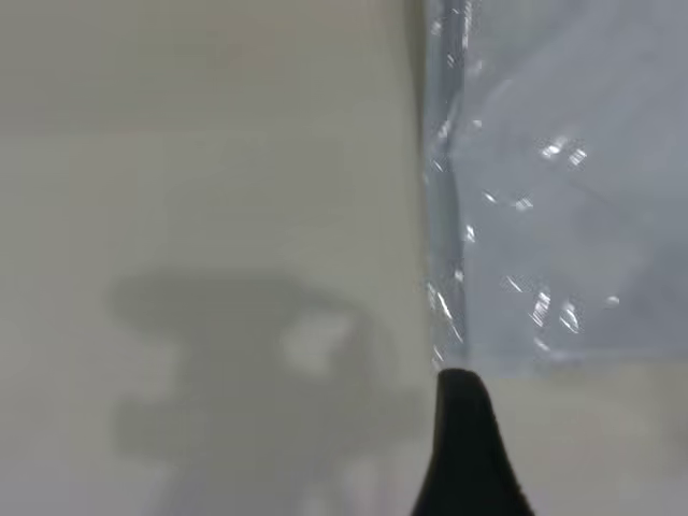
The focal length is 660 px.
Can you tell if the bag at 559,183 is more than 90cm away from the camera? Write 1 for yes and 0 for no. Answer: 0
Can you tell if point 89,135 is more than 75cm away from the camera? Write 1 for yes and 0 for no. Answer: 0
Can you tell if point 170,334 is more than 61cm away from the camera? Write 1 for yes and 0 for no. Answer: 0
